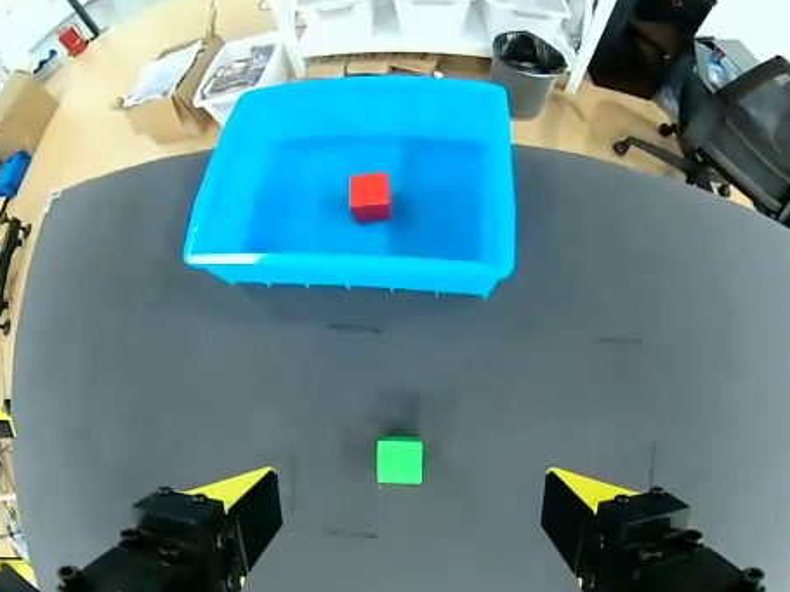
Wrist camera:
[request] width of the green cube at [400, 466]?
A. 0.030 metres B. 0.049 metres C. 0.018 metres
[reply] A. 0.030 metres
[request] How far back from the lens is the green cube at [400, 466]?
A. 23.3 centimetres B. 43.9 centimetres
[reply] A. 23.3 centimetres
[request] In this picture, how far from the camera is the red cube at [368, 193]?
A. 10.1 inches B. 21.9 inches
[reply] A. 10.1 inches
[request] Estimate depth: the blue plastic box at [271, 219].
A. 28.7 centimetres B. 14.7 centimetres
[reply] A. 28.7 centimetres
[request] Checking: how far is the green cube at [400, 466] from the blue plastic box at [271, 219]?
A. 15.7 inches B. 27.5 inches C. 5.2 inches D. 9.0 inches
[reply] D. 9.0 inches
